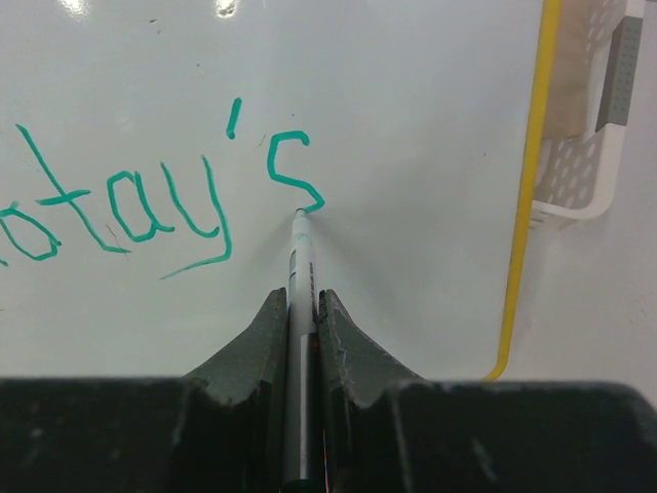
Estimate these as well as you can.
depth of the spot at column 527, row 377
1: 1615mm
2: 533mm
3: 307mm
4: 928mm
3
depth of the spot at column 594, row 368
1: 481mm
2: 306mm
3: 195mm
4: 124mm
2
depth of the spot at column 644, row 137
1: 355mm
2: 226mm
1
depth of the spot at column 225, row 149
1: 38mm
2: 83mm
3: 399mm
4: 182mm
4
